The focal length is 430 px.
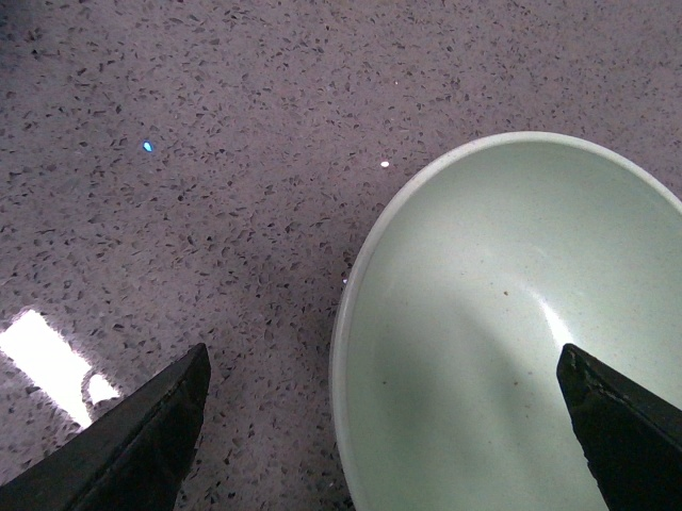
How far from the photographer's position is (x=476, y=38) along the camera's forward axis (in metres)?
0.202

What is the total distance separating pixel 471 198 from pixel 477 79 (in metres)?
0.093

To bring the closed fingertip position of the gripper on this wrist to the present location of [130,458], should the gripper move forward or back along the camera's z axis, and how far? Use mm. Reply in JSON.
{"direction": "back", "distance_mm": 32}

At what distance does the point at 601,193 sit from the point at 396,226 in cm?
7.5

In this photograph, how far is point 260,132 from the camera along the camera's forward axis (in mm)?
158

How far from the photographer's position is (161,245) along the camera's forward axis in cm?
13.9

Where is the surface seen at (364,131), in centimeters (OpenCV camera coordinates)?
(1.0, -5.3, 17.2)

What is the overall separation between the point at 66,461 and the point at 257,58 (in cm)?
15.1

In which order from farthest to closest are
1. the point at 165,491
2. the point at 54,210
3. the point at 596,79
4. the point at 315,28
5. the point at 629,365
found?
the point at 596,79 → the point at 315,28 → the point at 629,365 → the point at 54,210 → the point at 165,491

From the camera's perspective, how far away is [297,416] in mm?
139

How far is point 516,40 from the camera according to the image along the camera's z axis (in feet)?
0.689

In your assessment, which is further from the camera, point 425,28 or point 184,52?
point 425,28

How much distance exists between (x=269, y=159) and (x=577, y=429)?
0.414ft

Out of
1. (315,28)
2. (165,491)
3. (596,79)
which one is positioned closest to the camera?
(165,491)

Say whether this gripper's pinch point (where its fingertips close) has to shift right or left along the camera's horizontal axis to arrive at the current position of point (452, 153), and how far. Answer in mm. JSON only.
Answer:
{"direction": "right", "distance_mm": 20}

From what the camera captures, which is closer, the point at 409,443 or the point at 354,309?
the point at 354,309

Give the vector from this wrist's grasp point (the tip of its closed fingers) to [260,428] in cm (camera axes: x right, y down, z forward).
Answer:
(-3.4, 3.1, 3.4)

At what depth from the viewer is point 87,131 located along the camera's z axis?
14.1 cm

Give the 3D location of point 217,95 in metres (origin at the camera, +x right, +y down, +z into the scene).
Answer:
(-0.046, -0.062, 0.157)

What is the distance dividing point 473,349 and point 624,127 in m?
0.154

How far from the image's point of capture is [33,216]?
130 mm

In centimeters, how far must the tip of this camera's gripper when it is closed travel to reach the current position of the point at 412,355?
5.6

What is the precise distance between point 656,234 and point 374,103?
11.3 centimetres

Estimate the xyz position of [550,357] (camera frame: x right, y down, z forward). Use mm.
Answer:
(81, 37, 163)

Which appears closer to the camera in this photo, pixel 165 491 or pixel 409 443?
pixel 165 491

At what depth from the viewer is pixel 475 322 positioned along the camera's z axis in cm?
16.0

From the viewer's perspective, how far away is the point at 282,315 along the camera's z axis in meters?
0.145
